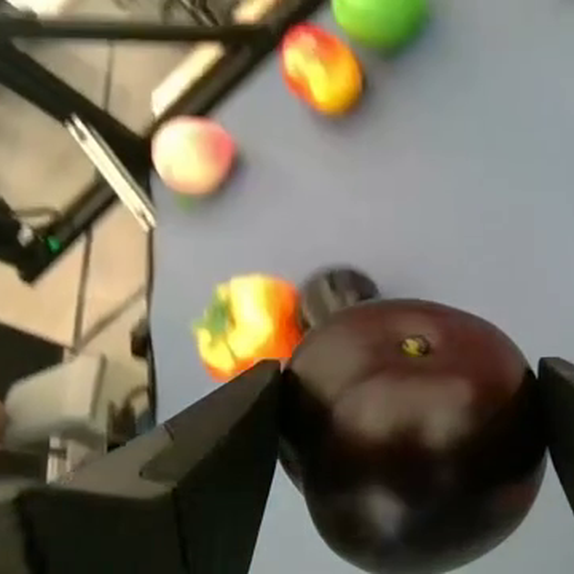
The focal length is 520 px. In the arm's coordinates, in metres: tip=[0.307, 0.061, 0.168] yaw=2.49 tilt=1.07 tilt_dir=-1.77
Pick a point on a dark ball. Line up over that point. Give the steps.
Dark ball: pixel (413, 418)
Spot straight below the gripper: (407, 376)
Offset right in the image ≈ 0.008 m
Offset up in the image ≈ -0.014 m
Image right, in the arm's axes = (cos(yaw), sin(yaw)) = (cos(2.49), sin(2.49)) = (-0.795, 0.606)
Image up, in the arm's axes = (-sin(yaw), cos(yaw)) = (-0.606, -0.795)
Move = offset right * image right + offset up * image up = 0.008 * (-0.795, 0.606) + (-0.014) * (-0.606, -0.795) = (0.002, 0.016) m
New position = tip + move = (0.307, 0.061) + (0.002, 0.016) = (0.309, 0.077) m
Distance to move = sqrt(0.002^2 + 0.016^2) = 0.016 m
Lined up to begin with (within 0.02 m)? 0.016 < 0.02, so yes
